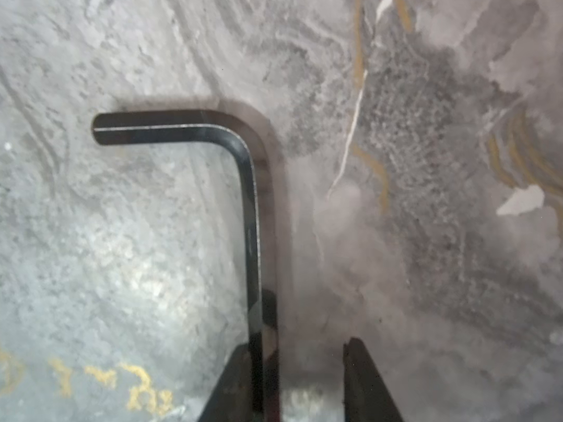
Input: Quick one: fingertip distance to the black L-shaped hex key @ (157, 126)?
Output: 6.9 cm.
